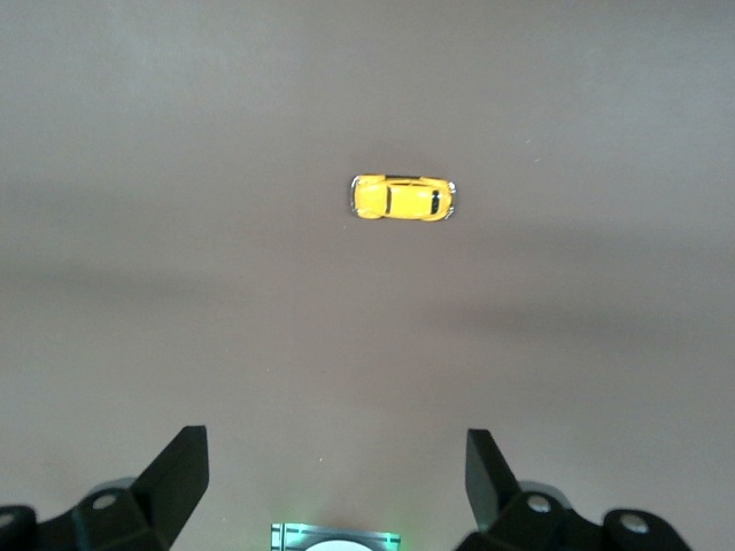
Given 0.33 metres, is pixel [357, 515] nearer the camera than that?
nope
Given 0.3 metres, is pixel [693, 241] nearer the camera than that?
nope
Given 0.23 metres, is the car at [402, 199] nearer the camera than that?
nope
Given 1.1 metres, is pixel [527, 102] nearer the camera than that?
yep
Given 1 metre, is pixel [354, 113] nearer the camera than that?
yep
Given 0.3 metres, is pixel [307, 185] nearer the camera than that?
nope
